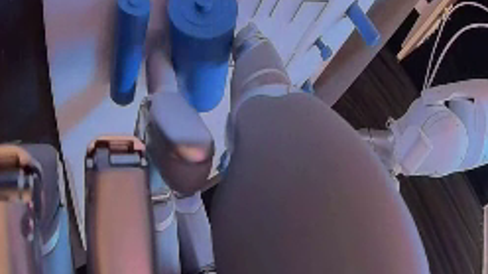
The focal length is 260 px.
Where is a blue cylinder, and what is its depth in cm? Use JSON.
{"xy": [203, 10], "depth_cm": 11.1}
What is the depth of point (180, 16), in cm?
11.0
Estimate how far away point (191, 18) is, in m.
0.110
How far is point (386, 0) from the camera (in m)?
0.370
